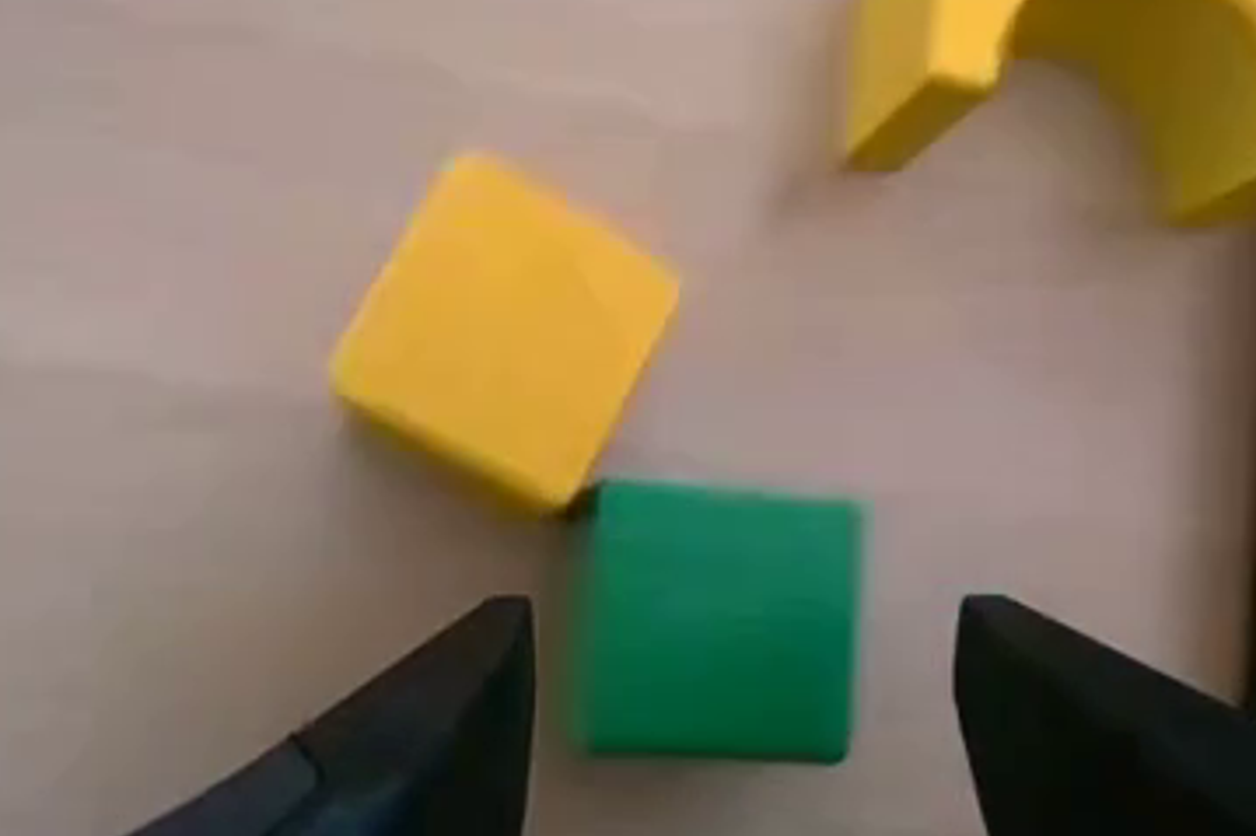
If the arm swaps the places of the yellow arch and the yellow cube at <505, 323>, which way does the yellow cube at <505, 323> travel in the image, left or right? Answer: Right.
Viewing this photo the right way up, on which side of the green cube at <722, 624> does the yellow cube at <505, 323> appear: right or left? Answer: Left.
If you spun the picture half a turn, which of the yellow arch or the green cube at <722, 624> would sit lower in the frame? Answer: The yellow arch.
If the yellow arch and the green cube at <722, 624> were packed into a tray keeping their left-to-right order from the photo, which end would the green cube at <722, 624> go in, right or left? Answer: Left.
